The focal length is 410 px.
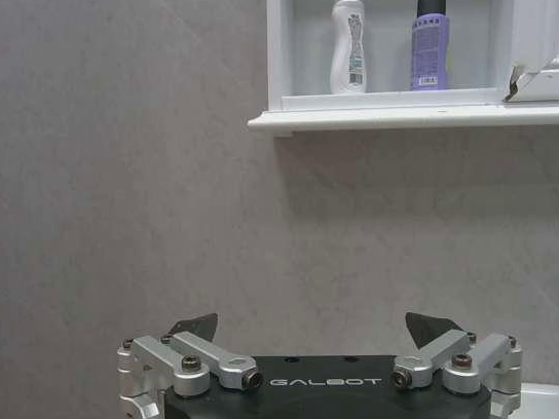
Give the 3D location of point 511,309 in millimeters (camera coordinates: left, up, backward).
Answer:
(-330, -143, -551)

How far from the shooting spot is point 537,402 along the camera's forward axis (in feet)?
1.729

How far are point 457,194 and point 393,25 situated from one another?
0.819 ft

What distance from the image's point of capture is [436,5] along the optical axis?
47.3cm

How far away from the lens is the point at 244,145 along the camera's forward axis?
61.5 centimetres

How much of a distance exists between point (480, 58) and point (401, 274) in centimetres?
31.6

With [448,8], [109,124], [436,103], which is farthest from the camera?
[109,124]

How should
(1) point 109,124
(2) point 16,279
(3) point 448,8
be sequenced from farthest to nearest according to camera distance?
(2) point 16,279 → (1) point 109,124 → (3) point 448,8

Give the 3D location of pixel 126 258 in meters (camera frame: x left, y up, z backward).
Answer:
(0.255, -0.082, -0.677)

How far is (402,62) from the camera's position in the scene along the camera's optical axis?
55.7 cm

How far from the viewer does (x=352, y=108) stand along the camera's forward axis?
0.480m

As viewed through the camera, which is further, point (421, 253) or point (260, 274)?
point (260, 274)

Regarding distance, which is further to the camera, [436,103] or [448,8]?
[448,8]

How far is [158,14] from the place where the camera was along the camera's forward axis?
0.625 meters

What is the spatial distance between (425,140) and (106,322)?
0.601 m

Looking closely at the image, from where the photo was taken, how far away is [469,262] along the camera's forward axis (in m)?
0.558

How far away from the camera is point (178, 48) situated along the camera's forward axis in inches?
24.56

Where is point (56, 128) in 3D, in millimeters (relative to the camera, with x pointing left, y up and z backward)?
(370, 133, -680)

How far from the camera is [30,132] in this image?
690 mm

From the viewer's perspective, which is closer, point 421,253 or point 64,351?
point 421,253

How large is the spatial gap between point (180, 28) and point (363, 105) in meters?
0.323

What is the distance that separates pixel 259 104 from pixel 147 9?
0.745ft

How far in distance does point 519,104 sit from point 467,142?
11.7 centimetres
